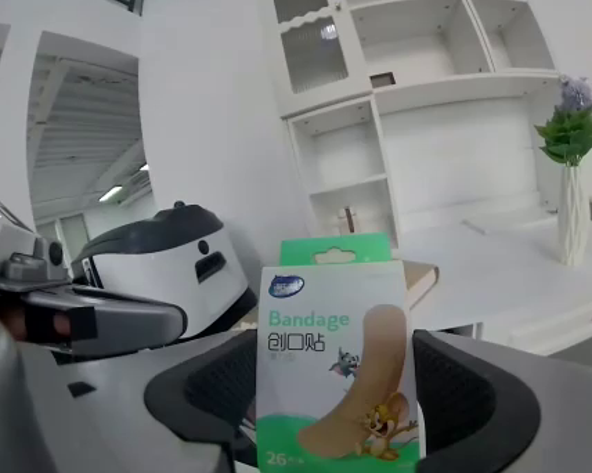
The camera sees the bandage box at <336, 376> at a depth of 77 millimeters.
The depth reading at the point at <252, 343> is 87 millimeters.
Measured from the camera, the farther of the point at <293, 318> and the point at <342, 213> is the point at <342, 213>.
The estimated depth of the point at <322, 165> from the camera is 852 millimeters.
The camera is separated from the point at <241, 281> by 920 millimeters.
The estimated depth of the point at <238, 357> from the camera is 77 millimeters.
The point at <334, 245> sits 106 millimeters from the camera.
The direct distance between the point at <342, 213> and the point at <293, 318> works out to 611 millimeters.
